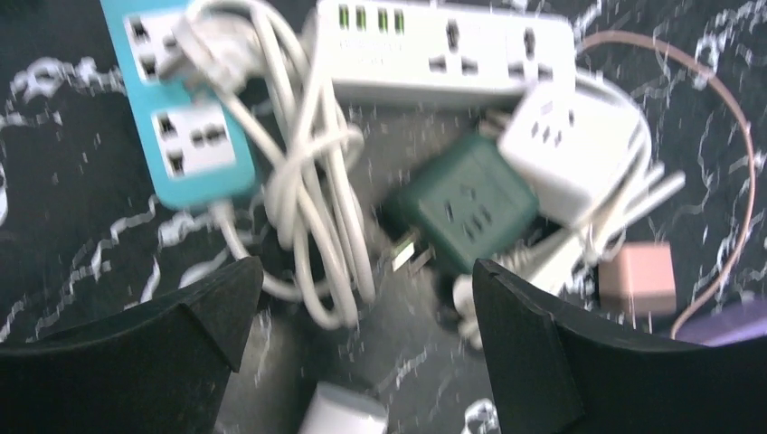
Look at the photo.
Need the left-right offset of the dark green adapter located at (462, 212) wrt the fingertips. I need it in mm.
Best guess: 47 mm to the right.
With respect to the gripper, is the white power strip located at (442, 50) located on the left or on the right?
Right, as far as I can tell.
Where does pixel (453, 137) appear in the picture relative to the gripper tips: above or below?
In the picture, pixel (453, 137) is above the gripper tips.
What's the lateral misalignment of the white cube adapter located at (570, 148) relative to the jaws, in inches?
It comes to 4.2 in to the right.
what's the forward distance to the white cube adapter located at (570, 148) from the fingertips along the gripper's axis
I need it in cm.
7.7 cm in the pointing direction.
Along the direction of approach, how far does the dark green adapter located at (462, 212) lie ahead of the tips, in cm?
4.4 cm along the approach axis.
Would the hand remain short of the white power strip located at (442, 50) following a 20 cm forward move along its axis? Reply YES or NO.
NO
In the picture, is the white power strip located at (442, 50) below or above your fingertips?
The white power strip located at (442, 50) appears above the fingertips in the picture.
